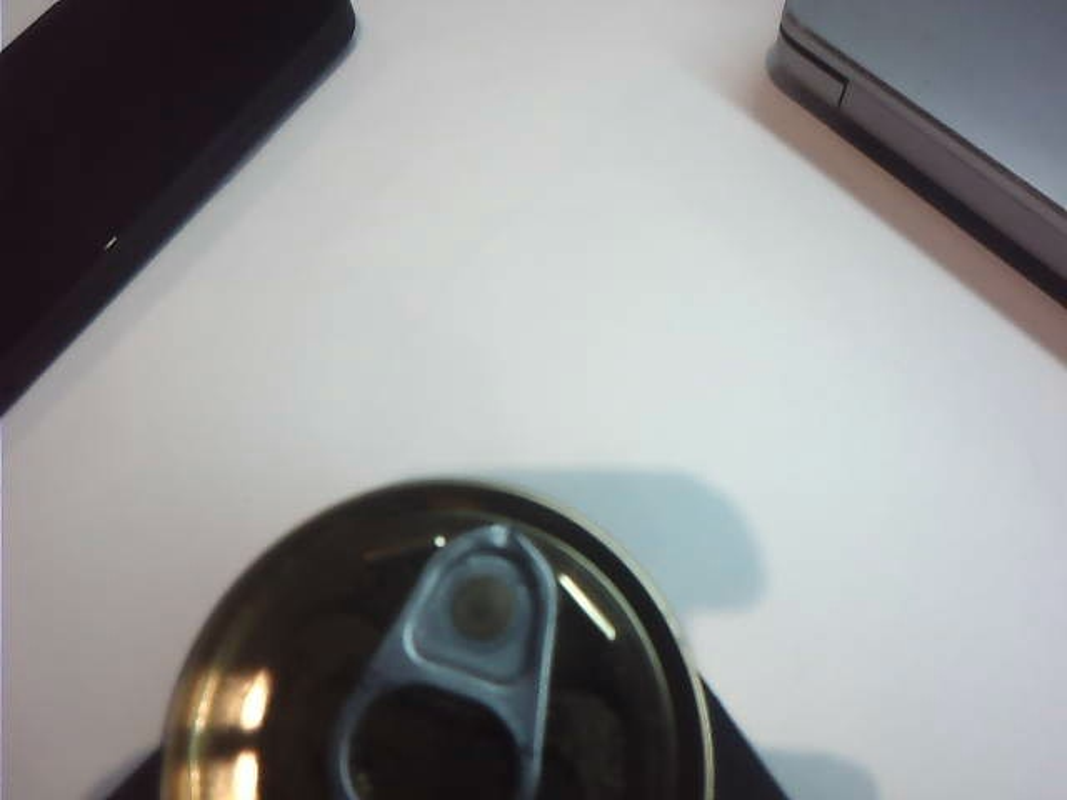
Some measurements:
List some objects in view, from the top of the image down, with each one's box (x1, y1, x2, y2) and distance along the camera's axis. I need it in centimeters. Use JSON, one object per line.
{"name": "gray laptop", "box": [769, 0, 1067, 302], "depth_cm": 16.4}
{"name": "black smartphone", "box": [0, 0, 355, 413], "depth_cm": 20.1}

